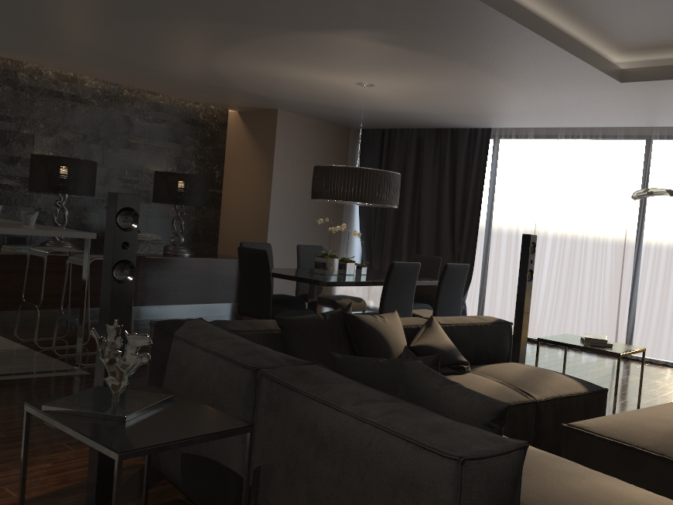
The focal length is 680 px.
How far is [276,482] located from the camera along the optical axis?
2.28 m

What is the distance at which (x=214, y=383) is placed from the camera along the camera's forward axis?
276 centimetres

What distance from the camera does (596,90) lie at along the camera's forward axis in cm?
537

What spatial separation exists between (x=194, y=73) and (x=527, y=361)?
14.0ft

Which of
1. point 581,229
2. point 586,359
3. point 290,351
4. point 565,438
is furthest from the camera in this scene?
point 581,229

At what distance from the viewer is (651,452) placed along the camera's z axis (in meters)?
2.71

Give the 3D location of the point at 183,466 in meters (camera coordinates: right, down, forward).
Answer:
(-0.62, 0.88, 2.90)

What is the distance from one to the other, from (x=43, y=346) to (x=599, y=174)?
5.83 meters

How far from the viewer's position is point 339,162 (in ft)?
30.0

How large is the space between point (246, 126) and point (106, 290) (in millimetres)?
6158

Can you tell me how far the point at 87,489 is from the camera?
2.81 m

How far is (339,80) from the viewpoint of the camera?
6.15 metres

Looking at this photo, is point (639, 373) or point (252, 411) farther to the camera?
point (639, 373)

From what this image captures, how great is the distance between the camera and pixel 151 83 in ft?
24.4

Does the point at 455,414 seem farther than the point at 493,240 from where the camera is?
No

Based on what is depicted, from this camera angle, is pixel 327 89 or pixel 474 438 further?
pixel 327 89

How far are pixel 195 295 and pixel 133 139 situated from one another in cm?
190

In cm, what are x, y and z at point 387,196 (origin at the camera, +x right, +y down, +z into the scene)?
(45, -50, 598)

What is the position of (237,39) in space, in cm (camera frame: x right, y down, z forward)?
(-71, -156, 513)

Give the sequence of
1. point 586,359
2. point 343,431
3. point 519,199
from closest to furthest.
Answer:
point 343,431 < point 586,359 < point 519,199

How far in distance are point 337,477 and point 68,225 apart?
6.41 meters

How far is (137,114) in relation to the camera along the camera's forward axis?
811cm

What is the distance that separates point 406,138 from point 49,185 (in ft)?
14.0
